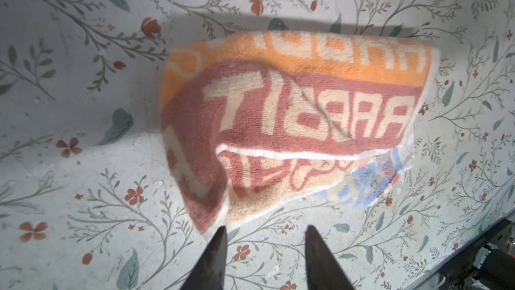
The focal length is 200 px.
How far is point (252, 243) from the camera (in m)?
0.190
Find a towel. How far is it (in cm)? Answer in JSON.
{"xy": [286, 108], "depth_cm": 13.5}
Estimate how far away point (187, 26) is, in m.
0.143
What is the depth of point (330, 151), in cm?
15.8
